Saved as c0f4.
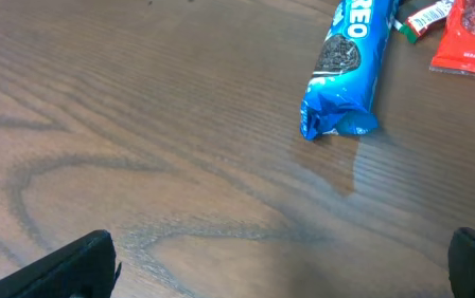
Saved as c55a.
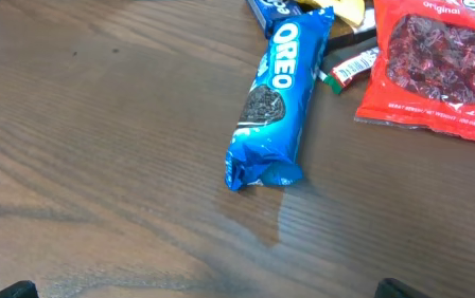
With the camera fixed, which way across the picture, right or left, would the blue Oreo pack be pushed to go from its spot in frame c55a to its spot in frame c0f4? Right.
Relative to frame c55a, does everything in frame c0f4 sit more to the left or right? Right.
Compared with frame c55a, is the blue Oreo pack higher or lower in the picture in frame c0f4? Higher.
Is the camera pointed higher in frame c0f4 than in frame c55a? No.
